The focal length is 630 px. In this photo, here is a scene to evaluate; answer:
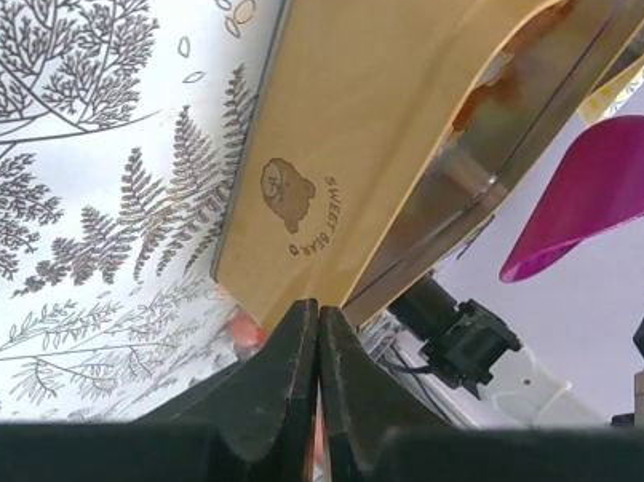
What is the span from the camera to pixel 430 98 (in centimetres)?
15.2

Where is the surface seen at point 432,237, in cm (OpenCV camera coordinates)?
(6.1, -0.2, 34.9)

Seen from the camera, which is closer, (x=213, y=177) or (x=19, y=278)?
(x=19, y=278)

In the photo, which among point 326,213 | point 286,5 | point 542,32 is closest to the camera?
point 286,5

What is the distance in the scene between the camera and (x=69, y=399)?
0.836 feet

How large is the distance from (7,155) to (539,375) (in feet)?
1.916

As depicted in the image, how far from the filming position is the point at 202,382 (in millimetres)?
388

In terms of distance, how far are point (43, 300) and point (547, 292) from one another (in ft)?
2.767

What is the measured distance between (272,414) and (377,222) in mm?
110

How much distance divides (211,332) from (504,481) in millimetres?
310

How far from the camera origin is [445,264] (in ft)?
3.209

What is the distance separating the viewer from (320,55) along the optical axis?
0.170 m

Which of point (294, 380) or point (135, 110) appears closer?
point (294, 380)

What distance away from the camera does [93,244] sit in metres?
0.186

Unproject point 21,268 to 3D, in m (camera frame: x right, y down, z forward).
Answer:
(-0.081, 0.008, 0.168)

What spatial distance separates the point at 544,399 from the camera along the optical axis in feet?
2.001

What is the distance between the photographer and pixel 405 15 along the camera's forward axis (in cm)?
14.7

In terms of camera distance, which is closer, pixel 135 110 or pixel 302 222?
pixel 135 110

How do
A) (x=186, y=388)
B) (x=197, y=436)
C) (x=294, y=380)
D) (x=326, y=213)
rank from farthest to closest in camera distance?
(x=186, y=388) → (x=326, y=213) → (x=294, y=380) → (x=197, y=436)

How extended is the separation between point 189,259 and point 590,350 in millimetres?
803

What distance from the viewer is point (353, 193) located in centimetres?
18.6

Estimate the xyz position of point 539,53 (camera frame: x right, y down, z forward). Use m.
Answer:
(0.112, -0.097, 0.321)
